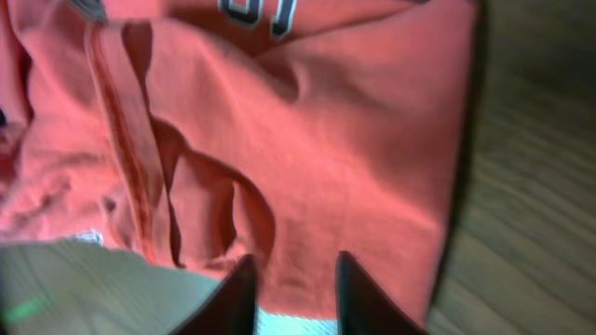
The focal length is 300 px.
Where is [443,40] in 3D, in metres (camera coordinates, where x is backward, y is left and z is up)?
(-0.139, -0.069, 0.058)

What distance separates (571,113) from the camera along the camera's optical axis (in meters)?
0.132

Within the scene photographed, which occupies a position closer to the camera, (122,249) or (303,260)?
(303,260)

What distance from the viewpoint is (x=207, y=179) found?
17.1cm

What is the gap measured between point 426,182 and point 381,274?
5.9cm

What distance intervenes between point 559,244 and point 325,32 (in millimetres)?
155

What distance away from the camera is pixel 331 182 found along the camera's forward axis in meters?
0.161

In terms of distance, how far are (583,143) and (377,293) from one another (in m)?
0.132

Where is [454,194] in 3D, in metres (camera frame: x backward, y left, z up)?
(-0.155, -0.082, -0.014)

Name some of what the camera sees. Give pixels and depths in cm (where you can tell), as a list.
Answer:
- lettering (256,14)
- shirt (307,148): 15.7 cm

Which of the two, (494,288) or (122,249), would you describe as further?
(122,249)

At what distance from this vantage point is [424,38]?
14.0cm

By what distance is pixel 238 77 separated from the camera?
6.09 inches

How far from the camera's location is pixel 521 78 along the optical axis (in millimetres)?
137

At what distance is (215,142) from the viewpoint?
17.1cm

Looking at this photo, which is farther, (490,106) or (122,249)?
(122,249)

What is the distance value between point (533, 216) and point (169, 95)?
0.630 ft

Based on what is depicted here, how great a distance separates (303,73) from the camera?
6.17 inches
